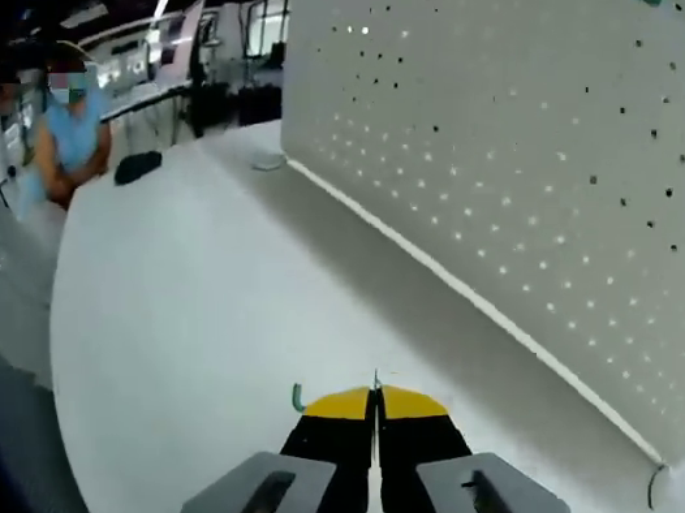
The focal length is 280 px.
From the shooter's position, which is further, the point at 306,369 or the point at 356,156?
the point at 356,156

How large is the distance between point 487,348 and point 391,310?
89 mm

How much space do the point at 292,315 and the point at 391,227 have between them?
14.4 cm

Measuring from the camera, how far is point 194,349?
17.9cm

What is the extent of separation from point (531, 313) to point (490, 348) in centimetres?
4.7

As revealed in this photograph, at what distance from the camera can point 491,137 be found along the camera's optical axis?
0.166m

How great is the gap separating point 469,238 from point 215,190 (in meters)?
0.317

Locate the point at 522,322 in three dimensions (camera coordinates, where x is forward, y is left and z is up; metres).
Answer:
(0.200, -0.156, -0.058)

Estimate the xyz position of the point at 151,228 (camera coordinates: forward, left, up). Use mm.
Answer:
(276, 233, 34)

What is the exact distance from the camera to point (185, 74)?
0.523 m

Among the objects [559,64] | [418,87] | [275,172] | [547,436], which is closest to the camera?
[559,64]

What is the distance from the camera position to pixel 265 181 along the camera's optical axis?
1.200 ft

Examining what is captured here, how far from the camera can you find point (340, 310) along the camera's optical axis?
220 millimetres

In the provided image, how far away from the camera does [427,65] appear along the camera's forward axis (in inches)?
7.00

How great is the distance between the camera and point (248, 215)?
30.5 centimetres

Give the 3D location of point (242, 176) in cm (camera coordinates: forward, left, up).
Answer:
(37.4, 14.7, 11.6)

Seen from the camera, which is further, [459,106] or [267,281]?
[267,281]

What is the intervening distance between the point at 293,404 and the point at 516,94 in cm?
25.4

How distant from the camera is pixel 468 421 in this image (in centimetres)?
15.3

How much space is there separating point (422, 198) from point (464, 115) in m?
0.089

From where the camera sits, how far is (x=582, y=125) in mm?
108

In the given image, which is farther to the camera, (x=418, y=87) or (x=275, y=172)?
(x=275, y=172)

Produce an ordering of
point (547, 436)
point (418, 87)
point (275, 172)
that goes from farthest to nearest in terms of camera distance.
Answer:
1. point (275, 172)
2. point (418, 87)
3. point (547, 436)
